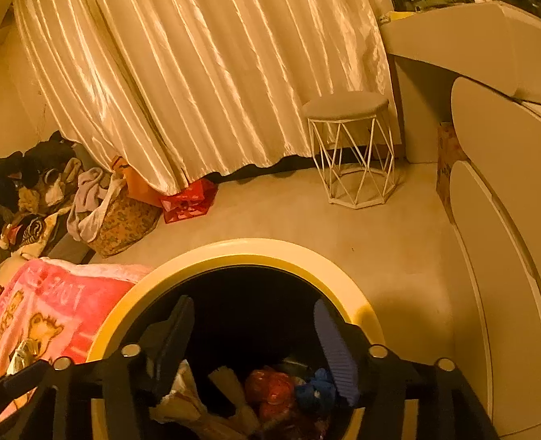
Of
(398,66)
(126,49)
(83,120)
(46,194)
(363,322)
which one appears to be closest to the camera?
(363,322)

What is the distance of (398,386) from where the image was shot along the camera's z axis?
5.8cm

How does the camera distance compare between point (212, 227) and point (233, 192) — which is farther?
point (233, 192)

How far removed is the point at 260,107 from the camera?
115.1cm

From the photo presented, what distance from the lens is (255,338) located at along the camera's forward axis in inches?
11.33

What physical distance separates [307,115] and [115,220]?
118.9 centimetres

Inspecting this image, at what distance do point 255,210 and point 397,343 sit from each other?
91.3 cm

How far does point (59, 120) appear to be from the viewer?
1.29 m

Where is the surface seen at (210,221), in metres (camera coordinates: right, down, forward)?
(-0.327, 0.005, 1.333)

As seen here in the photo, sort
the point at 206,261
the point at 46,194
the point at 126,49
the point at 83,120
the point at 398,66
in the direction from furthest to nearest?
the point at 83,120
the point at 46,194
the point at 126,49
the point at 398,66
the point at 206,261

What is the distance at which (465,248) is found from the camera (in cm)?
46.5

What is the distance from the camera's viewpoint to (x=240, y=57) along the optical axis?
98.9 centimetres

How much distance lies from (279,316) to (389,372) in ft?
0.66

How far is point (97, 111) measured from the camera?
1.14 metres

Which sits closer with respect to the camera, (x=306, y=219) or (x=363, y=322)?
(x=363, y=322)

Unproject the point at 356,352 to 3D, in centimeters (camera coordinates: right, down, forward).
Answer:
(3.2, 4.8, 7.8)

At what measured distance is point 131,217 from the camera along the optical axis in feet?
4.43

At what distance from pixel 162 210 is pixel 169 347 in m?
1.65

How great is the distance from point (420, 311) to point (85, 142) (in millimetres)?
2189

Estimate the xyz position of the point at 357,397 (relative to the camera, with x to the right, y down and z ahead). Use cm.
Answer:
(2.9, 5.5, 6.0)

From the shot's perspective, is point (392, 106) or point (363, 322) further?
point (392, 106)

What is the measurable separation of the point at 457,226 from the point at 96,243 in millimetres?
1783

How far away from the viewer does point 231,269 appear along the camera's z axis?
248 mm
